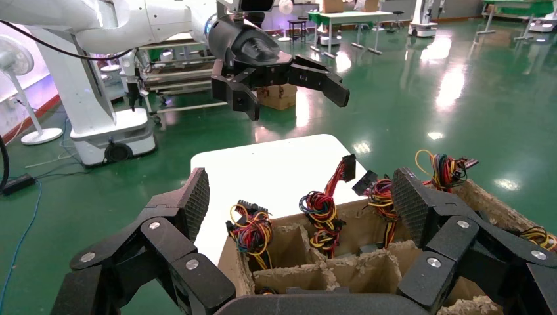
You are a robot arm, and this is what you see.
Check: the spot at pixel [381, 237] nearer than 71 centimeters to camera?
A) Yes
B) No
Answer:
A
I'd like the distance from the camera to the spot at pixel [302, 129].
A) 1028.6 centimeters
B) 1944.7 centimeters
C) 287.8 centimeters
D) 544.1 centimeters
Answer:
C
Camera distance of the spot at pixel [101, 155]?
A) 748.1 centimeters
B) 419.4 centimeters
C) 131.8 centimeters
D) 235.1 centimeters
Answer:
D
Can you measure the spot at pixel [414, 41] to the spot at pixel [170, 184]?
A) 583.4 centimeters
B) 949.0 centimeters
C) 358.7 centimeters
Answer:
A
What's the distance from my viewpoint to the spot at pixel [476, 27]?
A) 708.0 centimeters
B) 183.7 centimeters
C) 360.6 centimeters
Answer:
A
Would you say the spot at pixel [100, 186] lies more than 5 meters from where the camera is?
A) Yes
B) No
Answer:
B
